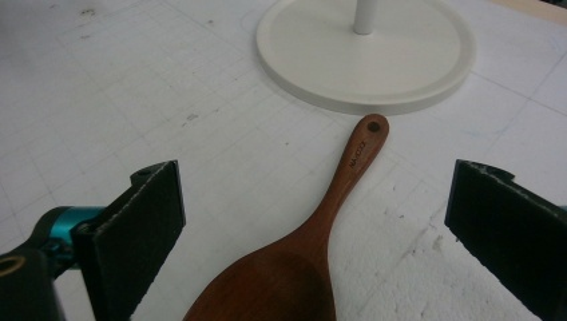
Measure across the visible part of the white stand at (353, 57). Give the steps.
True size ≈ 18.9 cm
Edges: (260, 57), (474, 57)
Size in pixels = 474 − 260 = 214 px
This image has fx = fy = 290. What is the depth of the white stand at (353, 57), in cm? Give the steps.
Depth = focal length × true size / size in pixels = 290 × 18.9 / 214 = 25.6 cm
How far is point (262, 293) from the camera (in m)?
0.148
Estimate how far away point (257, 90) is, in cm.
25.1
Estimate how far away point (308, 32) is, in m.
0.277
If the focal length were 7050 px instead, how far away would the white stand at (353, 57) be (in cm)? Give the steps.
Depth = focal length × true size / size in pixels = 7050 × 18.9 / 214 = 622.6 cm
